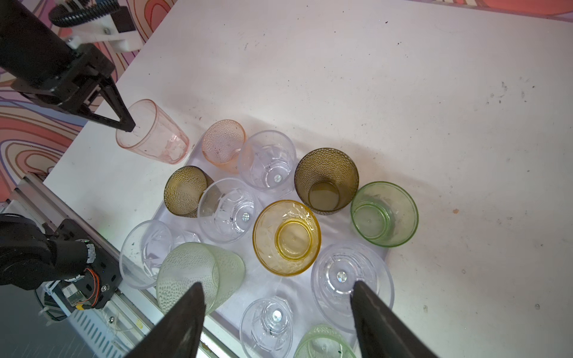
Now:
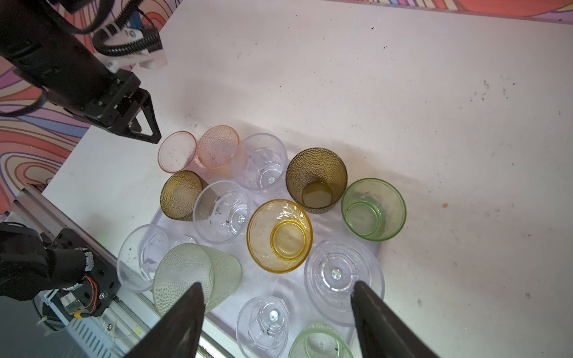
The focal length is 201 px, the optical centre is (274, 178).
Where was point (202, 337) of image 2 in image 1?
[206, 336]
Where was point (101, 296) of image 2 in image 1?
[103, 289]
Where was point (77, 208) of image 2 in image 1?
[78, 199]
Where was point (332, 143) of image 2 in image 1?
[341, 141]
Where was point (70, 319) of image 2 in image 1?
[72, 310]
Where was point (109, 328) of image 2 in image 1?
[111, 321]
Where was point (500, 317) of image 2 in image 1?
[508, 327]
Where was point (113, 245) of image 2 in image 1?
[116, 238]
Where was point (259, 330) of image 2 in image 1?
[262, 330]
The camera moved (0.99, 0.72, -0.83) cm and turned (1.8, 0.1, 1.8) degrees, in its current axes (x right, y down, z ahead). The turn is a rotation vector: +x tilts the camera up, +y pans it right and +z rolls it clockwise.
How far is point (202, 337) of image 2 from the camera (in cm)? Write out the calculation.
Match in image 1: (206, 336)
Lens distortion: small, but non-square pixels can throw off triangulation
Depth ≈ 31.3 cm
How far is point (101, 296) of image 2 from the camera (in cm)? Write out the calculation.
Match in image 1: (103, 289)
Lens distortion: small, but non-square pixels can throw off triangulation
Depth ≈ 35.5 cm
